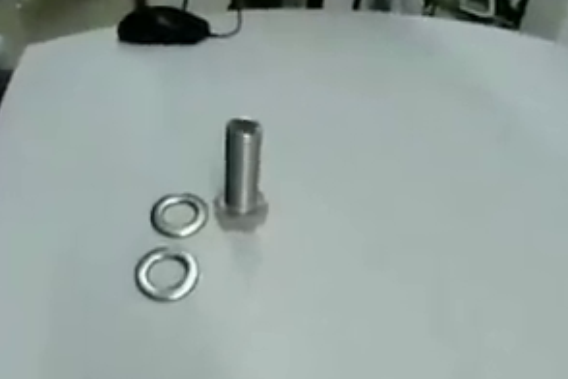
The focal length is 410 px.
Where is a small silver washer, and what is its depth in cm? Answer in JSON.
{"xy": [167, 254], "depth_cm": 23.5}
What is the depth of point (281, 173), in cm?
28.4
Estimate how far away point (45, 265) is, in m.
0.229
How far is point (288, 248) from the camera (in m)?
0.242
